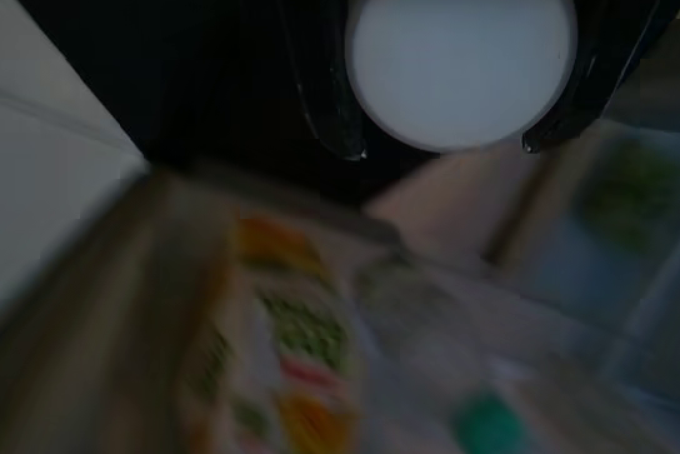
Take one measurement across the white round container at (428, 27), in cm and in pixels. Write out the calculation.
Actual span ≈ 3.4 cm
Endpoints: (346, 35), (574, 15)
Span in pixels = √((574 − 346)² + (35 − 15)²) = 229 px
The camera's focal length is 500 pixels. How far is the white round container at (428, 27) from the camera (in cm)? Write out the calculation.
Depth = focal length × actual span ÷ span in pixels = 500 × 3.4 ÷ 229 = 7.4 cm
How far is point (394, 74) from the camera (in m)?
0.08
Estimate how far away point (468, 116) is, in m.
0.08
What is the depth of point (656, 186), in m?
0.73
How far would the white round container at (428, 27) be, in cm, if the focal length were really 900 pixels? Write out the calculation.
Depth = focal length × actual span ÷ span in pixels = 900 × 3.4 ÷ 229 = 13.4 cm
